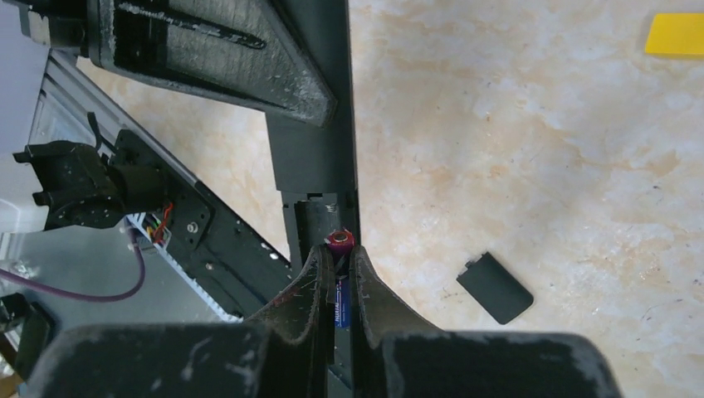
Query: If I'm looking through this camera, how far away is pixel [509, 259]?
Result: 31.0cm
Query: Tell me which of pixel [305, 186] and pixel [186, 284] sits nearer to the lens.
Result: pixel [305, 186]
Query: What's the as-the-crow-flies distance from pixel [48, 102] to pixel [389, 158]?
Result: 58.9cm
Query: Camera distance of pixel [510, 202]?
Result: 30.5cm
